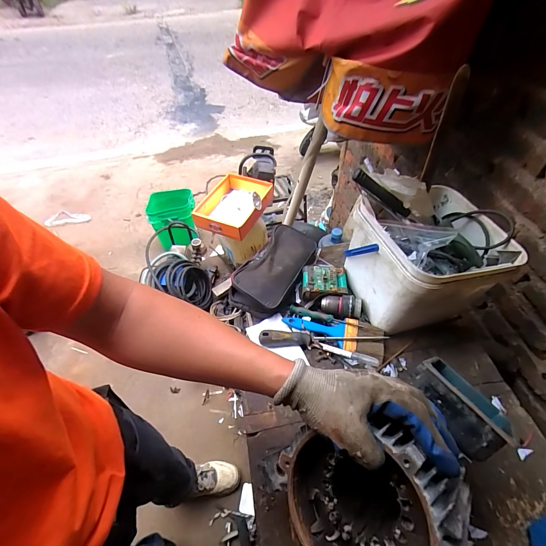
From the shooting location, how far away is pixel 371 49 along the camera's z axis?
40.1cm

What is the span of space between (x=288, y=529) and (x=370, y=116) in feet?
2.092

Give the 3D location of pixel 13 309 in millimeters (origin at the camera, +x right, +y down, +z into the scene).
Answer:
(-197, 28, 223)

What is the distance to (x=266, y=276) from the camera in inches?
23.33

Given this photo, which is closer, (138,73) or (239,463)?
(239,463)

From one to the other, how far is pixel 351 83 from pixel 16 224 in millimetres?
475

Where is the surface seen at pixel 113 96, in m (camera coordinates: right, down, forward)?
(-1.210, -1.343, 2.233)

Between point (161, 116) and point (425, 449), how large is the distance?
280.5 cm

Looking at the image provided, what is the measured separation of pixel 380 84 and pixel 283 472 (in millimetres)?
557

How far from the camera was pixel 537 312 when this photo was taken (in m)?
0.569

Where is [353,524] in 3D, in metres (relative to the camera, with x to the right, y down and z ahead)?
(0.081, 0.255, 0.298)

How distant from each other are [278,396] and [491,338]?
0.626 m

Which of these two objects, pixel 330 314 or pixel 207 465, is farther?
pixel 207 465

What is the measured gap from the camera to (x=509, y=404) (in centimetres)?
47.3

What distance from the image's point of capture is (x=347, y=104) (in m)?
0.518

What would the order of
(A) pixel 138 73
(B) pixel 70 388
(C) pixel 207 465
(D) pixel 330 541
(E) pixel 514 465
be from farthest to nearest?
(A) pixel 138 73
(C) pixel 207 465
(E) pixel 514 465
(B) pixel 70 388
(D) pixel 330 541

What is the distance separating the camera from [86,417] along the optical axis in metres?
0.369

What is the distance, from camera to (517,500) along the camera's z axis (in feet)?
1.312

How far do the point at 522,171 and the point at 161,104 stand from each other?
2620 mm

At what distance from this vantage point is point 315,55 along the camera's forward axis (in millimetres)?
461

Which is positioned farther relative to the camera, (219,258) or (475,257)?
(219,258)

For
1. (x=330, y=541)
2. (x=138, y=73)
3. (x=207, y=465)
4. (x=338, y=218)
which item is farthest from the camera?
(x=138, y=73)

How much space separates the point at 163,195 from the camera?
176.6 cm
